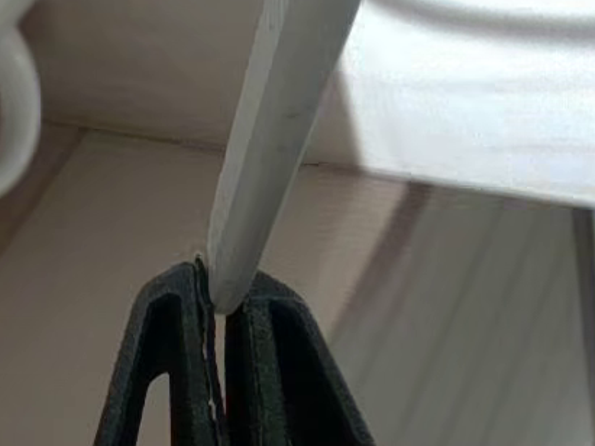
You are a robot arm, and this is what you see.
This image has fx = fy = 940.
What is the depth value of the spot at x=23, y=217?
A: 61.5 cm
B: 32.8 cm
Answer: B
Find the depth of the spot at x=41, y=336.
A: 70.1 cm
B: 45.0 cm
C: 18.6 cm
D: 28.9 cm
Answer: D
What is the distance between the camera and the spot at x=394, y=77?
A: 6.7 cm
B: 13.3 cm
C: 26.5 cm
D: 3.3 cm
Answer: C
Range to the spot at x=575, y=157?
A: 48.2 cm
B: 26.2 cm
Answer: B
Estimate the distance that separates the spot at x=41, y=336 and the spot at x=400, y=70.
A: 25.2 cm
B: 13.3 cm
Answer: B
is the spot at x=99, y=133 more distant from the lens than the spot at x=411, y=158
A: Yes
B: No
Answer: A
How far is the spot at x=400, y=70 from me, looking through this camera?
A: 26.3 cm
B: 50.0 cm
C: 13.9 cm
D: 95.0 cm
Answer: A
